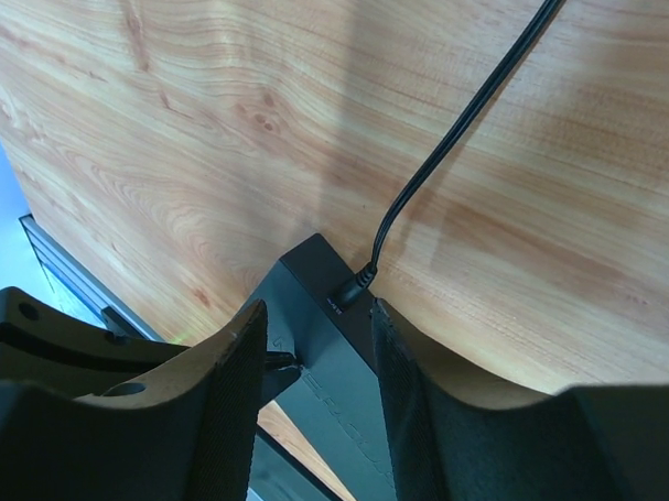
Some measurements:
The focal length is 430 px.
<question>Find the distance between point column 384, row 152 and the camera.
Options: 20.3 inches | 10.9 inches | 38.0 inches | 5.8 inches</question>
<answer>5.8 inches</answer>
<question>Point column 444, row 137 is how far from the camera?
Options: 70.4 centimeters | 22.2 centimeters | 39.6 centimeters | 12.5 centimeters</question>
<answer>12.5 centimeters</answer>
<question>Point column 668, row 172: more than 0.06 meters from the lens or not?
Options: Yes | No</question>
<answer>Yes</answer>
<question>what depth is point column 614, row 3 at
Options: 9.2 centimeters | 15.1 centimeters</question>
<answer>9.2 centimeters</answer>
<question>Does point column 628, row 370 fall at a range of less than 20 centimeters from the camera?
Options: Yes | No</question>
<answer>Yes</answer>
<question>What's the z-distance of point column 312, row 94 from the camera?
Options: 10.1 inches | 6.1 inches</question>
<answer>6.1 inches</answer>
